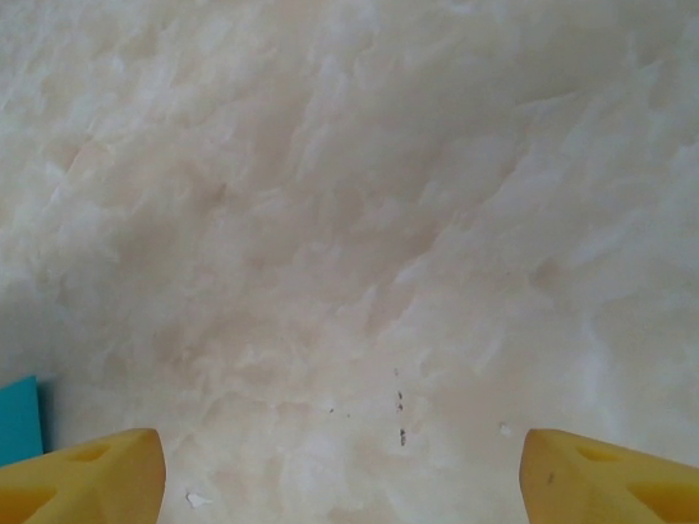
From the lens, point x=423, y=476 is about 19.4 cm away.
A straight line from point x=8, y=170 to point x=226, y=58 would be 21.3 cm long.
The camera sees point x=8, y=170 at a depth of 37.0 cm.
